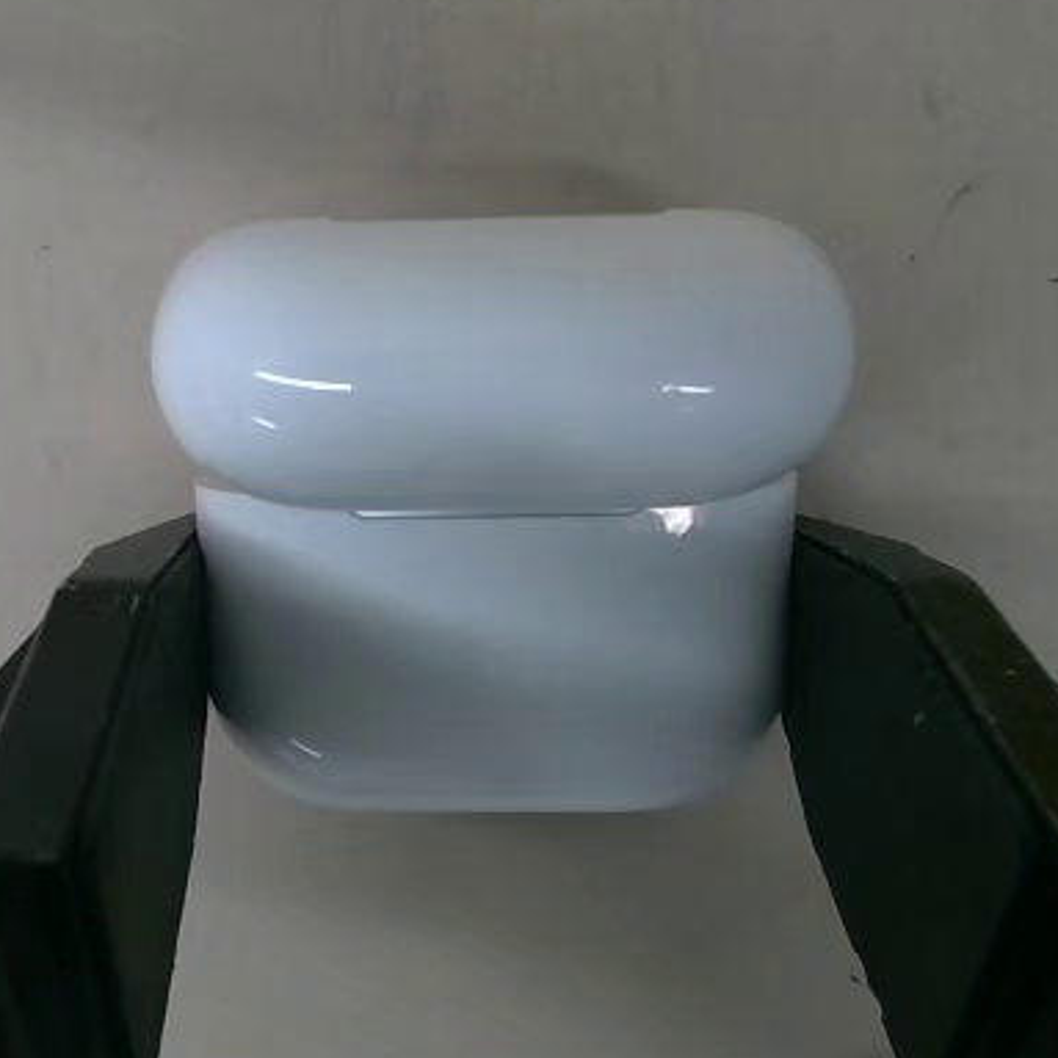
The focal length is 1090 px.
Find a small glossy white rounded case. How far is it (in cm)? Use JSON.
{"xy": [498, 448], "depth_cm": 7.8}
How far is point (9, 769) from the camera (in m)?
0.065
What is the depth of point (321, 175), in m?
0.096
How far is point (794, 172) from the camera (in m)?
0.093
